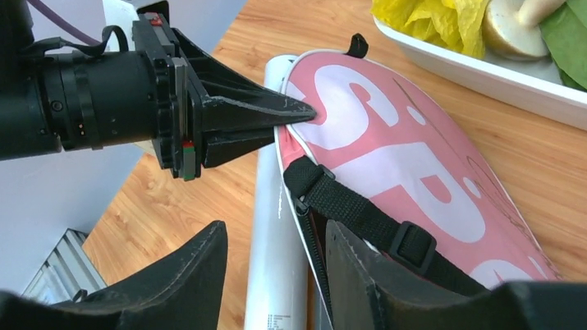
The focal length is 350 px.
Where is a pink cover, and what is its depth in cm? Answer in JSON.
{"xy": [383, 137], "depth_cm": 22.7}
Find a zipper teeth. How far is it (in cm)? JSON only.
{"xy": [318, 264], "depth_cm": 19.2}
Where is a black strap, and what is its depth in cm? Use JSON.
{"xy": [402, 240], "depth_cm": 17.6}
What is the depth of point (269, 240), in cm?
37.1
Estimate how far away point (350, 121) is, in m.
0.231
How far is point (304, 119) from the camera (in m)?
0.229
